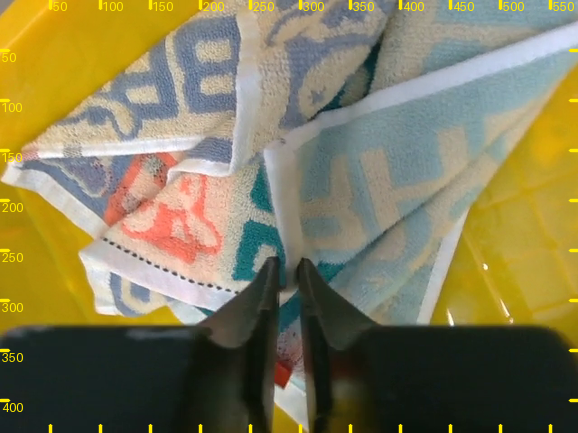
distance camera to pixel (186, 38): 15.7 centimetres
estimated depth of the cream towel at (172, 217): 17.4 centimetres
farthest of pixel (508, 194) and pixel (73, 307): pixel (73, 307)
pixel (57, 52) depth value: 14.4 centimetres
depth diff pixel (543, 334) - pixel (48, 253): -17.9 centimetres
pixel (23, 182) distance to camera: 20.5 centimetres
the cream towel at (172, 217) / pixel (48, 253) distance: 10.1 centimetres
